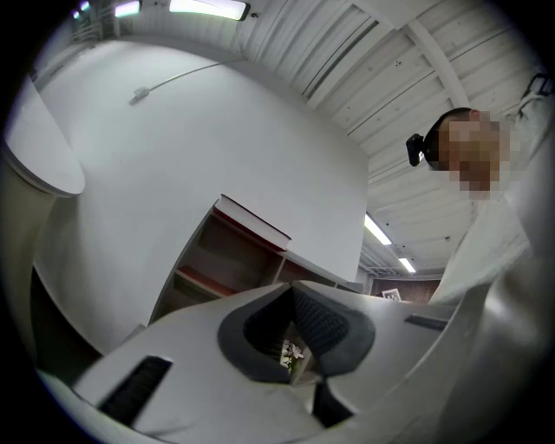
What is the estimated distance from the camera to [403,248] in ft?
8.258

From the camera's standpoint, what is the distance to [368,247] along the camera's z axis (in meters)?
2.992

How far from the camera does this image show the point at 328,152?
97.3cm

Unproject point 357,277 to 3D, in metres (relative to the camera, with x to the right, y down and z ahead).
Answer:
(2.567, 1.998, 3.965)

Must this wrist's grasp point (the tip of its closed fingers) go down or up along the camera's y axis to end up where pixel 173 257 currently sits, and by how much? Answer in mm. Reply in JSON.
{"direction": "down", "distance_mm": 91}

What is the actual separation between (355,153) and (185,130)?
1.510m

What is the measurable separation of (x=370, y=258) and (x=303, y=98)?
13.829 feet

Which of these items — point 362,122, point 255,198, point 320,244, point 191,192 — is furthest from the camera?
point 362,122

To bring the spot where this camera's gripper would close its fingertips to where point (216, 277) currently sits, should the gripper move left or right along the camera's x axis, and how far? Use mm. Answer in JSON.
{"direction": "left", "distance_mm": 263}

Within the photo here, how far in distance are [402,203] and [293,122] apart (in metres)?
2.035

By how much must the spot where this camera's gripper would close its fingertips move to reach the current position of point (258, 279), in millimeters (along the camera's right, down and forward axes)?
(-111, 198, 401)

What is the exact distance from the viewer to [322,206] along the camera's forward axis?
797 mm

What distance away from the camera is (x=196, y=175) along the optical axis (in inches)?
19.48

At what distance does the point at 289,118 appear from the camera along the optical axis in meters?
0.860

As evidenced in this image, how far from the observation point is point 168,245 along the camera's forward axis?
0.395 metres

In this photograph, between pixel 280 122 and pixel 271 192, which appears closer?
pixel 271 192

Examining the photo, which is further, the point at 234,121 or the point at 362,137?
the point at 362,137

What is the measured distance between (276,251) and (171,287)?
0.384 metres

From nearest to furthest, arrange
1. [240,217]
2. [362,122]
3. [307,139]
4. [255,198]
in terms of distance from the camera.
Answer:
[240,217] < [255,198] < [307,139] < [362,122]

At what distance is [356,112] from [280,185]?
49.48 inches

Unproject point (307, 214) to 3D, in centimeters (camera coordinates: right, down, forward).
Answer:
(13.5, -2.8, 73.0)

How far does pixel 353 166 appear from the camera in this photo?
1.117m

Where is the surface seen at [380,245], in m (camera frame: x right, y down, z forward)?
(2.352, 0.642, 2.730)

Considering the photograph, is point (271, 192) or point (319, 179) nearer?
point (271, 192)

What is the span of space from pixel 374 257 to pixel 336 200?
3.599 metres

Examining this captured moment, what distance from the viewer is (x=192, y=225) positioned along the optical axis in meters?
0.455

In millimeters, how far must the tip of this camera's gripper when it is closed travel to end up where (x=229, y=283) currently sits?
452
